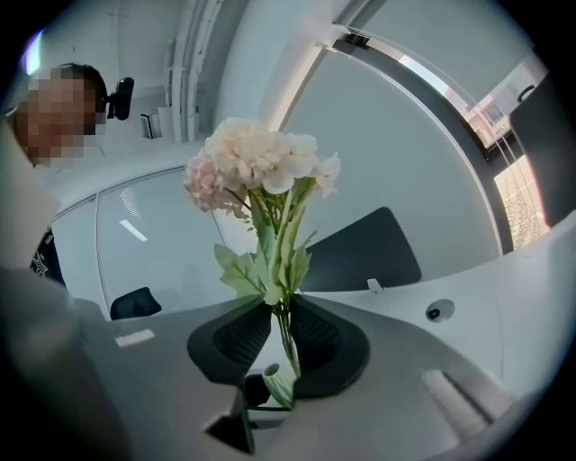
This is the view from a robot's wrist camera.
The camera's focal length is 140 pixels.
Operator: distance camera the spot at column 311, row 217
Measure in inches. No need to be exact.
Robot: around 30 inches
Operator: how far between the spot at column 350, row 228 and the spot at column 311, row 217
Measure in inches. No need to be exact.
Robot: around 15 inches
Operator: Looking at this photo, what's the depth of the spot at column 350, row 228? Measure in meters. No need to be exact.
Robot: around 0.40 meters
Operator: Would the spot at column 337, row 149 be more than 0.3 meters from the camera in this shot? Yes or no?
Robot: yes
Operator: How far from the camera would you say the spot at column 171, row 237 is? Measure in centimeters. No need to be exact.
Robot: around 92 centimeters
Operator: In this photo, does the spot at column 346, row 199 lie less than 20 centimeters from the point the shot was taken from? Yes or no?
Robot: no
